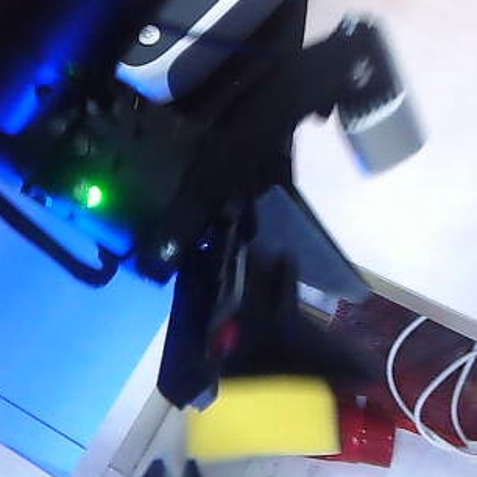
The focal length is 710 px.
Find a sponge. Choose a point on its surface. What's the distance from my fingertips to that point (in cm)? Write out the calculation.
Where the fingertips would meet: at (171, 470), depth ≈ 9.6 cm
Sponge: at (262, 415), depth ≈ 47.2 cm
Forward = object depth - fingertip depth = 47.2 - 9.6 = 37.6 cm
Right of the fingertips ≈ 2.5 cm
Down from the fingertips ≈ 11.0 cm
Straight-line distance = √(forward² + right² + down²) = √(37.6² + 2.5² + 11.0²) = 39.3 cm
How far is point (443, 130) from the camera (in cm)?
43.2
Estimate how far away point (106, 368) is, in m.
1.137
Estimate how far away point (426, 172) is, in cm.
42.0
